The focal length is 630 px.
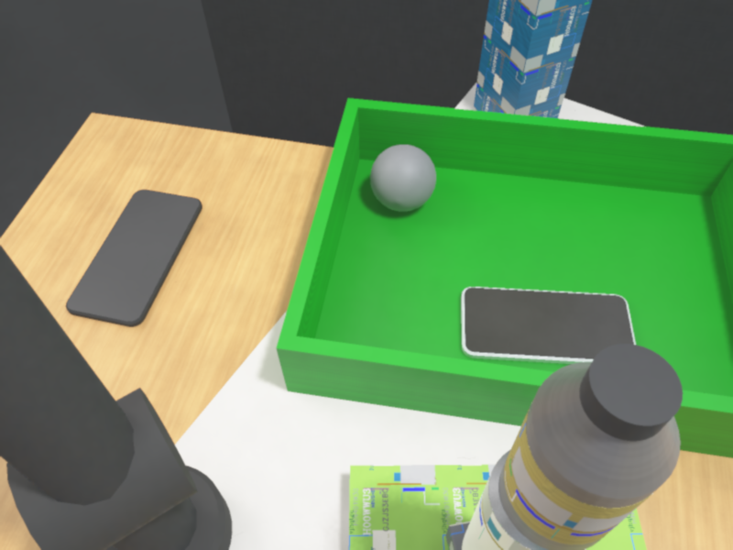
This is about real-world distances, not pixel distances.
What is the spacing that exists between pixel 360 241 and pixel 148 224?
21.8cm

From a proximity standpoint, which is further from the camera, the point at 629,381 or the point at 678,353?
the point at 678,353

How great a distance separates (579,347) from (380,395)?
18.0cm

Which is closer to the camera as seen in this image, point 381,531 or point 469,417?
point 381,531

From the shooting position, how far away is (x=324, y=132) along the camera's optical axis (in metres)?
1.185

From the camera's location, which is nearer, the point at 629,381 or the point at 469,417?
the point at 629,381

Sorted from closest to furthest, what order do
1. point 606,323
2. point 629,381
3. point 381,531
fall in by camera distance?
point 629,381, point 381,531, point 606,323

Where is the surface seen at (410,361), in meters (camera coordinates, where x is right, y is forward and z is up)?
(0.033, 0.475, -0.065)

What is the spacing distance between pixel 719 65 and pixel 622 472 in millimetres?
893

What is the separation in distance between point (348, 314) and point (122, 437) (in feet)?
0.946

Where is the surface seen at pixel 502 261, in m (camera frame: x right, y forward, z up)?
(0.133, 0.619, 0.013)

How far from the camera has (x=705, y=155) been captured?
0.624 meters

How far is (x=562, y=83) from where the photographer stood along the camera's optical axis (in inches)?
26.78

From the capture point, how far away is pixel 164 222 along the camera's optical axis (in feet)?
2.132

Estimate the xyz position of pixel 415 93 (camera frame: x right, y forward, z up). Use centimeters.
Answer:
(8.3, 106.9, 30.7)

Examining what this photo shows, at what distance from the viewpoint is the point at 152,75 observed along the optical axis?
1.849 meters

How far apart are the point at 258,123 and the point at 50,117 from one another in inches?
34.22

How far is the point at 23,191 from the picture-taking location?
1581 mm

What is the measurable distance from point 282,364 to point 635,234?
1.245 ft

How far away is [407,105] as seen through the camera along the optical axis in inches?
25.55

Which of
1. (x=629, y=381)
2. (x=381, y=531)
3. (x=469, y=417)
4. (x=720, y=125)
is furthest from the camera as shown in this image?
(x=720, y=125)

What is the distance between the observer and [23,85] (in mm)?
1831

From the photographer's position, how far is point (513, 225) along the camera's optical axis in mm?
647
